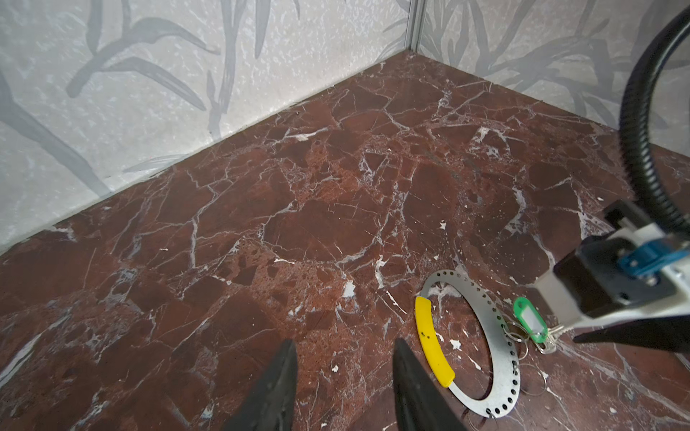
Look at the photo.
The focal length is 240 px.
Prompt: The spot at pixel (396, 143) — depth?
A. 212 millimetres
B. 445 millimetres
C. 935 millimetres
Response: B. 445 millimetres

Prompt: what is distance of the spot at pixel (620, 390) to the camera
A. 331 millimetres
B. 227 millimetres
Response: B. 227 millimetres

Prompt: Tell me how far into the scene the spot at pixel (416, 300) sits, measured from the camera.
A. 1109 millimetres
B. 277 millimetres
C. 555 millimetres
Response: B. 277 millimetres

